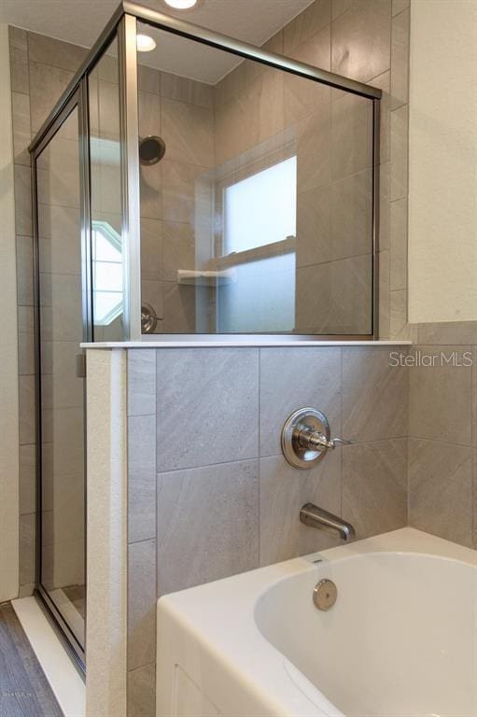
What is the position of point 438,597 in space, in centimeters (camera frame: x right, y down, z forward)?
(54, 64, 139)

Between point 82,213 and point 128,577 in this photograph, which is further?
point 82,213

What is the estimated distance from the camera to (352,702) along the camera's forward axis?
1.29 meters

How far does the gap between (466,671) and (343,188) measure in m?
1.42

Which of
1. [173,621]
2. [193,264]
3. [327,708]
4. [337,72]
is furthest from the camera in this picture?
[337,72]

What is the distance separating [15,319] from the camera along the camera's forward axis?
85.5 inches

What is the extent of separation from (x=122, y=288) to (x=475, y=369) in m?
0.99

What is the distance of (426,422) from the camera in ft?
5.28

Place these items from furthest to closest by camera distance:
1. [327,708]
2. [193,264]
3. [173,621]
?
[193,264] → [173,621] → [327,708]

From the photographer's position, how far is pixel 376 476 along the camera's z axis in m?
1.60

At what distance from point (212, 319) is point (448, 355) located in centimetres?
71

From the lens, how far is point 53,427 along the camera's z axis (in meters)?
2.04

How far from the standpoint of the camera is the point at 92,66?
1461 millimetres

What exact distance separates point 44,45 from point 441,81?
165 centimetres

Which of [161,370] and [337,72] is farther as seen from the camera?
[337,72]

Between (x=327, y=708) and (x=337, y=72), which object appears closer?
(x=327, y=708)

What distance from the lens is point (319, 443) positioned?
4.54 feet

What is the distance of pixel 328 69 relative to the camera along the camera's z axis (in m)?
1.90

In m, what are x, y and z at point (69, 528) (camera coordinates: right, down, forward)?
(-0.60, 0.61, 1.85)

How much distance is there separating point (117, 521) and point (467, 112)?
1438mm

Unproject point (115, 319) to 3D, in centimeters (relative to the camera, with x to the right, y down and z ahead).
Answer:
(-33, -10, 137)

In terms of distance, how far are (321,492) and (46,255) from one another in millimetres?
1427

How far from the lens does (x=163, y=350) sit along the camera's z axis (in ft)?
3.99
